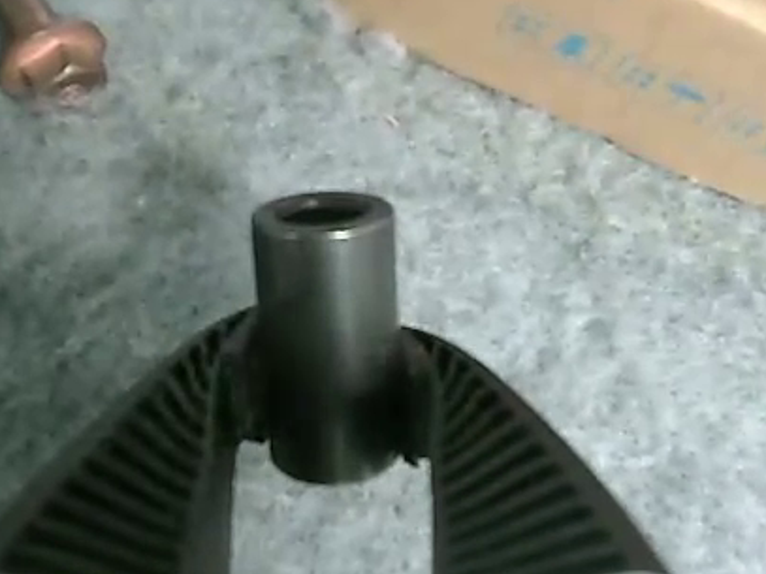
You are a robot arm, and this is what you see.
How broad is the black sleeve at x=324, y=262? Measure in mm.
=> About 22 mm.
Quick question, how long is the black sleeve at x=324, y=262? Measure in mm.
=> About 39 mm.
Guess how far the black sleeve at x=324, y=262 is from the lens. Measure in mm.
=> About 108 mm.
